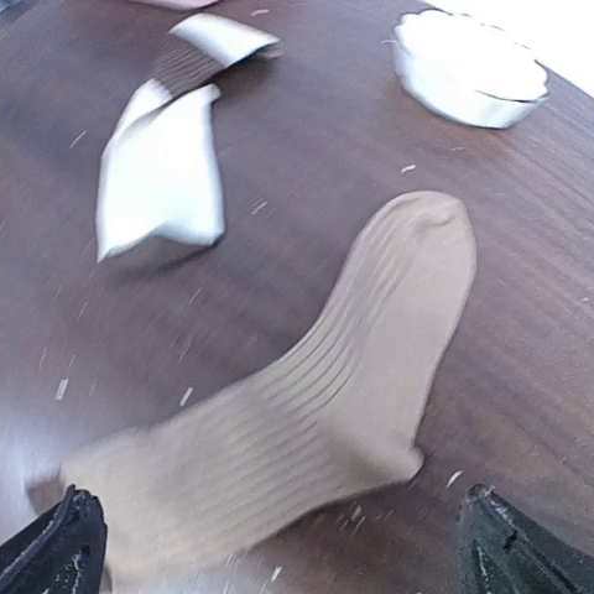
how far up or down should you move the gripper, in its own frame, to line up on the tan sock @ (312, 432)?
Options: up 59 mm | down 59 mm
down 59 mm
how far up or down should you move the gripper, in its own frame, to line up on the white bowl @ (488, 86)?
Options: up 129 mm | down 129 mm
up 129 mm
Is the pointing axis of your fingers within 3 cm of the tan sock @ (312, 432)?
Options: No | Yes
No
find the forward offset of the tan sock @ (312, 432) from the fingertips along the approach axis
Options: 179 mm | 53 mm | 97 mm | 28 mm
97 mm
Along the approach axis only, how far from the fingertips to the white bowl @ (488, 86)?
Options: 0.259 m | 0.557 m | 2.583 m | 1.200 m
0.259 m
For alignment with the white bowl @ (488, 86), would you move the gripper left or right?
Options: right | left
right
